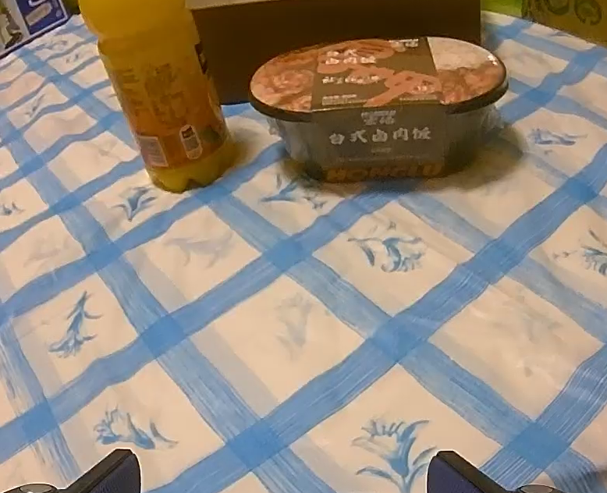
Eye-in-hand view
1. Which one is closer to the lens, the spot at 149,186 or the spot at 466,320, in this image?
The spot at 466,320
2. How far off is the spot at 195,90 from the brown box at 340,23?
About 16.3 cm
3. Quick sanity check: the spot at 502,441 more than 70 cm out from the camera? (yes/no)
No
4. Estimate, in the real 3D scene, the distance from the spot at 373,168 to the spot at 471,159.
About 8.9 cm
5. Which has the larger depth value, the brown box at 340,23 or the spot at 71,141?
The spot at 71,141
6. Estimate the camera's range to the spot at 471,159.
About 49.1 cm
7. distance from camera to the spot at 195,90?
About 49.1 cm
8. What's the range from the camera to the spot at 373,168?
About 48.3 cm
